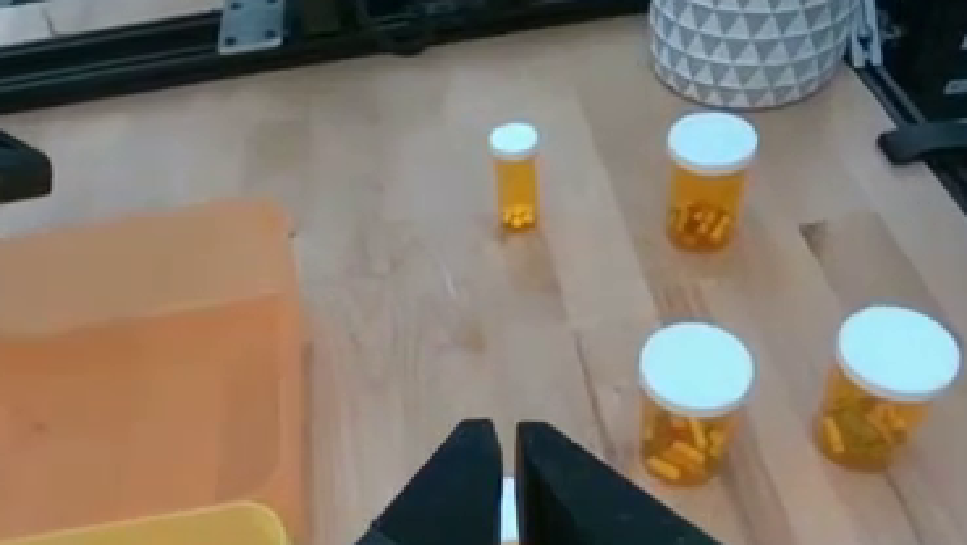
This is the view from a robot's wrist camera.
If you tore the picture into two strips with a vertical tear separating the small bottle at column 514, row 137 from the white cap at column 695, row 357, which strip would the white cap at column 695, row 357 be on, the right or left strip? Right.
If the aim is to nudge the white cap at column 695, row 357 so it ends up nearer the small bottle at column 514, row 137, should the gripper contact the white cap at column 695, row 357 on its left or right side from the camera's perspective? Right.
